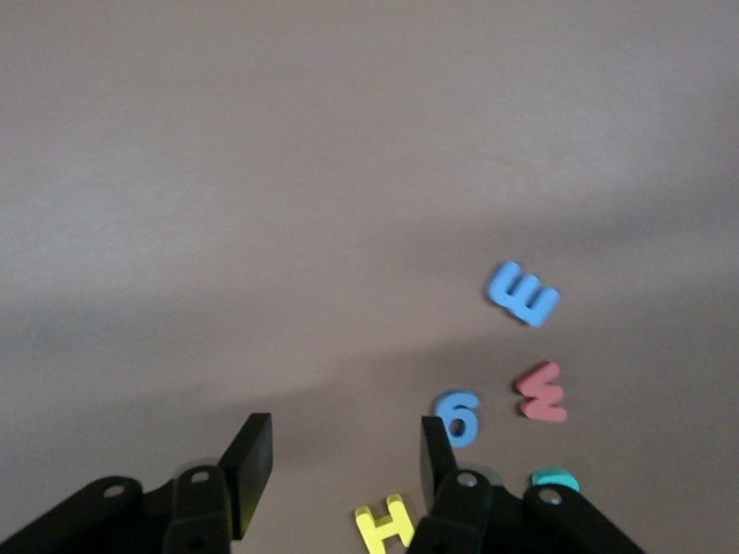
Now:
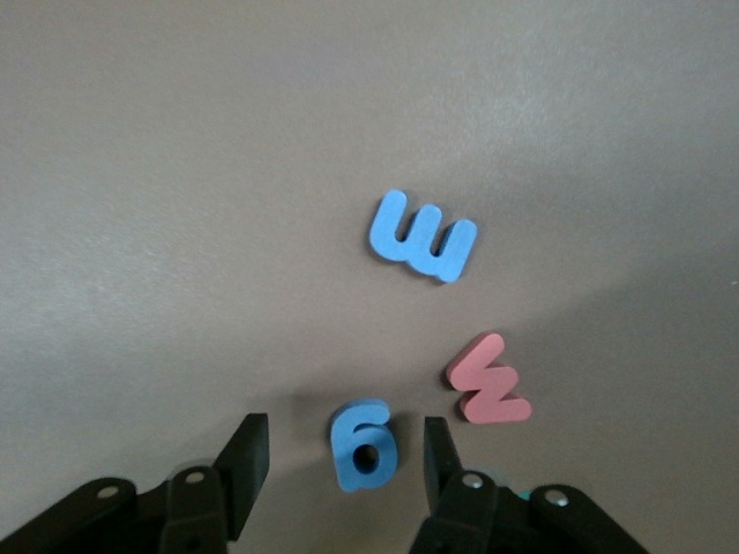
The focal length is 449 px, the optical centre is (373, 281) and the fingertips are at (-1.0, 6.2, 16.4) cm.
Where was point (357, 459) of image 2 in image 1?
[451, 427]
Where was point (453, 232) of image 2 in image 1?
[542, 295]
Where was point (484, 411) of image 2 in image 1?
[536, 412]
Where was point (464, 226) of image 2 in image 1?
[551, 294]
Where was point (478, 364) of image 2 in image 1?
[539, 380]
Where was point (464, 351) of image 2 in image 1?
[531, 370]
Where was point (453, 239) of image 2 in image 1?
[541, 299]
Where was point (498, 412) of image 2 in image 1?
[545, 414]
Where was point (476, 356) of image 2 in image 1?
[538, 374]
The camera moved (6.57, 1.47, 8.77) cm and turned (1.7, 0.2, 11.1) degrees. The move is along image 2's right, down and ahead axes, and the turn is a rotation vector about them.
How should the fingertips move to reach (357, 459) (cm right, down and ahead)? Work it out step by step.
In image 1: (451, 427)
Lens distortion: small
Without the rotation = (451, 427) rotated by (-1.7, -0.2, -11.1) degrees = (478, 424)
Shift in x = 478 - 357 = 121 px
Pixels from centre = 478 - 373 = 105 px
Depth = (focal length * move right - pixels from centre * move ahead) / shift = (449 * 6.57 - 105 * 8.77) / 121 = (2949.93 - 920.85) / 121 = 2029.08 / 121 = 16.8 cm
Right of the camera = (x - centre x) * depth / focal length = (357 - 373) * 16.8 / 449 = -0.6 cm
Down from the camera = (y - centre y) * depth / focal length = (459 - 281) * 16.8 / 449 = 6.7 cm
From the fingertips = (right, down, depth) - fingertips = (-0.6, 6.7, 16.8) - (-1.0, 6.2, 16.4) = (0.4, 0.5, 0.4) cm
Would the fingertips close on that exact spot? yes
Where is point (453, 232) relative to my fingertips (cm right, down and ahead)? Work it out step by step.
In image 1: (542, 295)
Lens distortion: small
Without the rotation = (542, 295) rotated by (-1.7, -0.2, -11.1) degrees = (541, 276)
Shift in x = 541 - 453 = 88 px
Pixels from centre = 541 - 373 = 168 px
Depth = (focal length * move right - pixels from centre * move ahead) / shift = (449 * 6.57 - 168 * 8.77) / 88 = (2949.93 - 1473.36) / 88 = 1476.57 / 88 = 16.8 cm
Right of the camera = (x - centre x) * depth / focal length = (453 - 373) * 16.8 / 449 = 3.0 cm
Down from the camera = (y - centre y) * depth / focal length = (232 - 281) * 16.8 / 449 = -1.8 cm
From the fingertips = (right, down, depth) - fingertips = (3.0, -1.8, 16.8) - (-1.0, 6.2, 16.4) = (4.0, -8.0, 0.4) cm
Would the fingertips close on that exact spot? no
